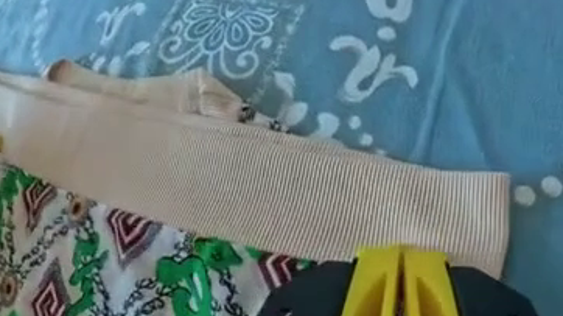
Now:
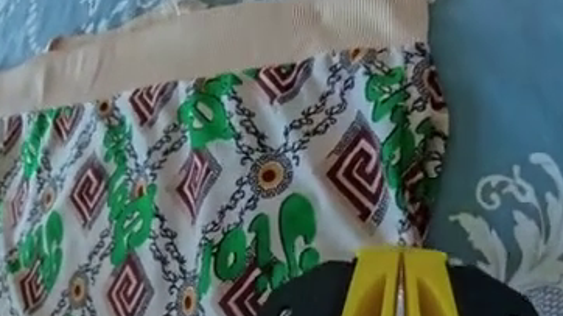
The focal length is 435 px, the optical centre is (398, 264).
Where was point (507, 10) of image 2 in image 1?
out of view
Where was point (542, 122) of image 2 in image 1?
out of view
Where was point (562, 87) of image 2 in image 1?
out of view
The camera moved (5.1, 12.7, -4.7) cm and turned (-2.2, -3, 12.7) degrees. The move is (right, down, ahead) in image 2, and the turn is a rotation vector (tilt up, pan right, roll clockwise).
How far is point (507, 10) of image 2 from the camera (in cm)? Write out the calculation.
Same point in image 1: out of view, so can't triangulate
Depth ≈ 26.3 cm
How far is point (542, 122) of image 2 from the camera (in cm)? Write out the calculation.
Same point in image 1: out of view, so can't triangulate
Depth ≈ 24.7 cm
